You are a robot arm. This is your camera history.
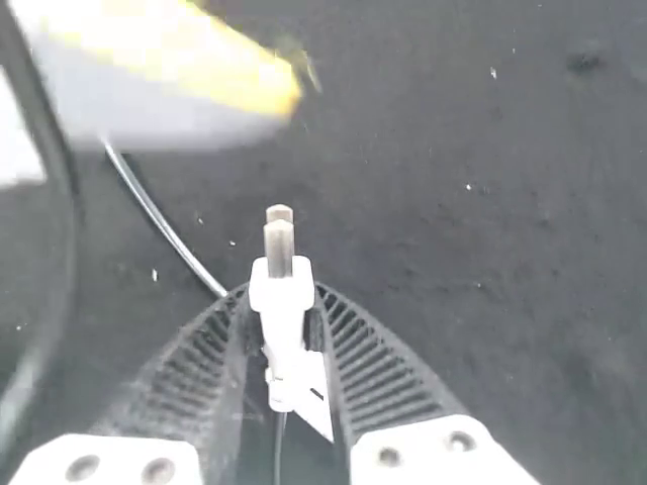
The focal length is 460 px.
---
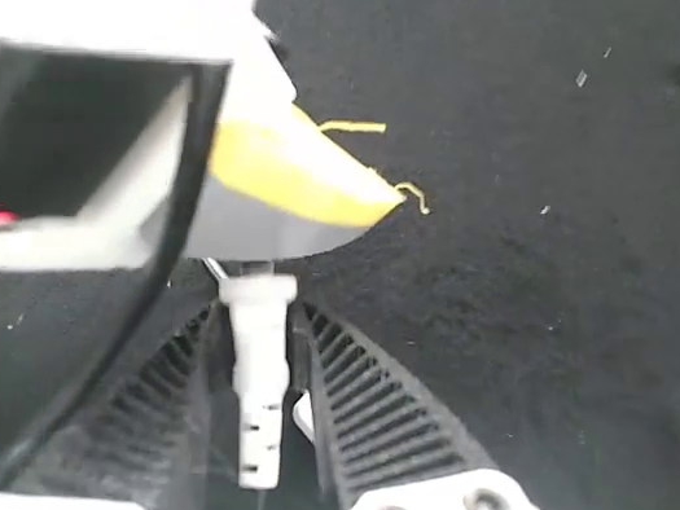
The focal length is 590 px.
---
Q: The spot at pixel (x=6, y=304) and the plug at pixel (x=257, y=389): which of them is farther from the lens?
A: The spot at pixel (x=6, y=304).
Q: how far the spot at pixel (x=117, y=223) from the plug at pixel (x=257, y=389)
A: 51 mm.
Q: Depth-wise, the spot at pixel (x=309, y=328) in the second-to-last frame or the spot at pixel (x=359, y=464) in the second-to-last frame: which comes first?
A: The spot at pixel (x=359, y=464) in the second-to-last frame.
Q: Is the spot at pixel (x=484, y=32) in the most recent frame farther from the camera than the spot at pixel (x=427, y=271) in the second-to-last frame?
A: Yes.
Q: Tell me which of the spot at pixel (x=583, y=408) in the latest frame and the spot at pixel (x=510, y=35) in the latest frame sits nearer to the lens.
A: The spot at pixel (x=583, y=408) in the latest frame.
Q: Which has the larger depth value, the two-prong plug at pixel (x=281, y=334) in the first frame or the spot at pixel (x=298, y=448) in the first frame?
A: The spot at pixel (x=298, y=448) in the first frame.
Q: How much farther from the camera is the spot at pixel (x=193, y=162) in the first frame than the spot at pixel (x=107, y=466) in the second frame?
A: 111 mm.
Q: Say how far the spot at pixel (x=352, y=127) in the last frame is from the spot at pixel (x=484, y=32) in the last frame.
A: 77 mm.
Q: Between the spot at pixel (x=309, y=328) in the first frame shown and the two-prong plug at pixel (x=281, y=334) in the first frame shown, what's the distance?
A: 8 mm.
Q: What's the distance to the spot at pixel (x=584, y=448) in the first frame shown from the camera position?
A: 179 mm.
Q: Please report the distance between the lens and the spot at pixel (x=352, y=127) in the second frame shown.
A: 224 mm.
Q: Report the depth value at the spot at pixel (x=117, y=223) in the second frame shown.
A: 80 mm.
